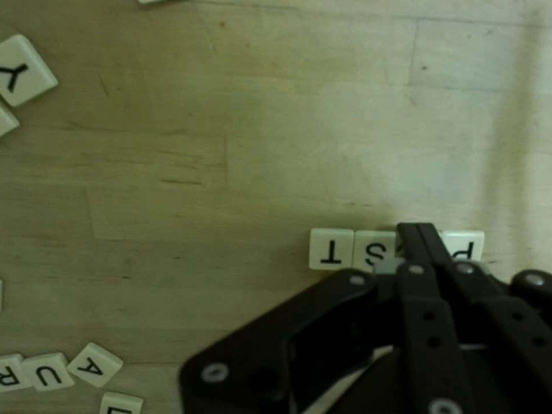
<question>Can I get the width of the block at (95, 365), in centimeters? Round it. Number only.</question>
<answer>2</answer>
